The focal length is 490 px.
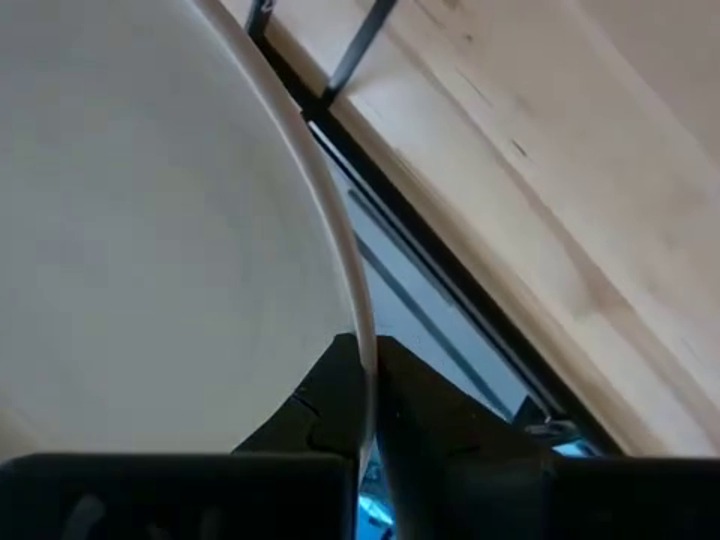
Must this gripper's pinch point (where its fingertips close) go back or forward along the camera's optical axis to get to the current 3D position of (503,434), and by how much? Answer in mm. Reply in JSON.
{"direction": "back", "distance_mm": 45}

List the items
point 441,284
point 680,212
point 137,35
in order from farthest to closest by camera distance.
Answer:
point 441,284
point 680,212
point 137,35

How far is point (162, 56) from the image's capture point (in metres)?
0.100

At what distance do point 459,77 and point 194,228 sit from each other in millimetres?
237

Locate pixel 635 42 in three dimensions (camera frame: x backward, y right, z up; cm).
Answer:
(-24.0, 13.1, 10.8)

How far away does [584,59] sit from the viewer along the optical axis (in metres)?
0.258

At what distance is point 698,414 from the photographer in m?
0.346

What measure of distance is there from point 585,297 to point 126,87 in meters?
0.323

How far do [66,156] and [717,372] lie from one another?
1.220 feet

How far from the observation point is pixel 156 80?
105mm

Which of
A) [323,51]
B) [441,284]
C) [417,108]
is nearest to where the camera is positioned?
[417,108]

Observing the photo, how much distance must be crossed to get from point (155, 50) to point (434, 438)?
3.69 inches

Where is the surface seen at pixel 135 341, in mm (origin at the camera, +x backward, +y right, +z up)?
(-148, -71, -22)

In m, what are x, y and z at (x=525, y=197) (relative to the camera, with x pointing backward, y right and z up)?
(-0.329, 0.109, 0.048)

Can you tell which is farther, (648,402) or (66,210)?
(648,402)

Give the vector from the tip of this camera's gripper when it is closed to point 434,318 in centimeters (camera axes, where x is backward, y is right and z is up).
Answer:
(-33.7, 6.4, -2.4)

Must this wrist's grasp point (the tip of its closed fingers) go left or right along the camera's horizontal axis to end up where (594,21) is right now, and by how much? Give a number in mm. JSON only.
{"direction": "right", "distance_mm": 112}

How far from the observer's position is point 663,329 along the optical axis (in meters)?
0.322

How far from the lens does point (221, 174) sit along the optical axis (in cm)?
11.2

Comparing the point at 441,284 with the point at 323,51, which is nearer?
the point at 323,51

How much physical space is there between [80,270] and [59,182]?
0.028 meters

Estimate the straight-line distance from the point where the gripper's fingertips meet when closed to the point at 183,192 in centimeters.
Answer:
6.2

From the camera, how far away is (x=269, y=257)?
11.7cm

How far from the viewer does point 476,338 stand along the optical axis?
16.80 inches

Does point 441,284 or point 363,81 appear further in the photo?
point 441,284

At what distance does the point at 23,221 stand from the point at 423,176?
0.930ft

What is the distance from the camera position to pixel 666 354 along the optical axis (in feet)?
1.093
